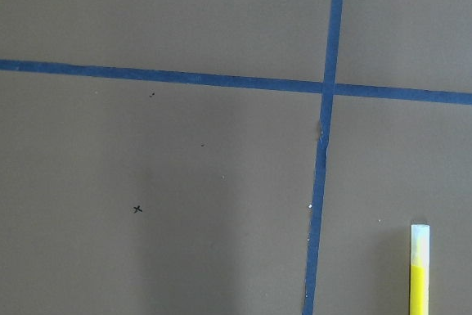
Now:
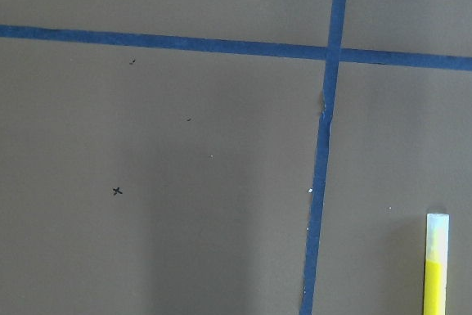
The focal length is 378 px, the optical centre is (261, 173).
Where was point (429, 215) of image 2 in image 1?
[412, 226]
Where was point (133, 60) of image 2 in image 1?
[153, 93]
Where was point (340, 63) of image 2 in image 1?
[334, 96]
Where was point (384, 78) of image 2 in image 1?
[372, 108]
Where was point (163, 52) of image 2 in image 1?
[179, 86]
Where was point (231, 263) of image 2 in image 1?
[241, 271]
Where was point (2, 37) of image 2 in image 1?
[31, 72]
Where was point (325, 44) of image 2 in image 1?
[321, 80]
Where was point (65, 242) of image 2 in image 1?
[90, 256]
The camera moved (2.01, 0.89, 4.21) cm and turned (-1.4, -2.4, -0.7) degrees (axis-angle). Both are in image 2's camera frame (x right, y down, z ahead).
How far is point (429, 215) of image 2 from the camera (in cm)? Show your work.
Match in image 1: (412, 226)
Lens distortion: small
Corrected for the turn = (412, 226) rotated by (1.4, 2.4, 0.7) degrees = (430, 219)
Disparity in y = 219 - 215 = 4 px, too small to triangulate
Depth by eye ≈ 29.6 cm
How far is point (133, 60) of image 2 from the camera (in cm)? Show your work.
Match in image 1: (153, 93)
Lens distortion: small
Corrected for the turn = (153, 93) rotated by (1.4, 2.4, 0.7) degrees = (170, 83)
Disparity in x = 170 - 133 = 37 px
Pixels from centre = 170 - 261 = -91 px
Depth = (focal length · move right - pixels from centre · move ahead) / disparity = (378 · 2.01 - (-91) · 4.21) / 37 = (759.78 - (-383.11)) / 37 = 1142.89 / 37 = 30.9 cm
